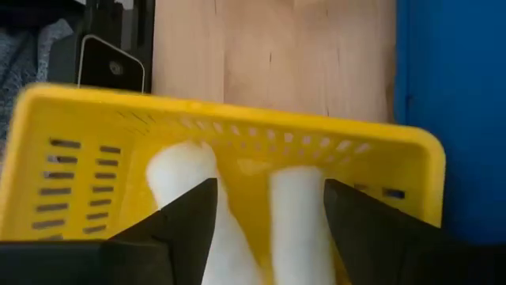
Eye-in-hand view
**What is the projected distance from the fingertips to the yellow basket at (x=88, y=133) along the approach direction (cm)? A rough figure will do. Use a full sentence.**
The forward offset of the yellow basket at (x=88, y=133) from the gripper's fingertips along the gripper's pointing direction is 2 cm.

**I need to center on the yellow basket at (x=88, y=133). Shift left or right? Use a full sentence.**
The side of the gripper that the yellow basket at (x=88, y=133) is on is the left.

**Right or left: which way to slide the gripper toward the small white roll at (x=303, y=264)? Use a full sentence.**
With respect to the fingers, the small white roll at (x=303, y=264) is located on the right.

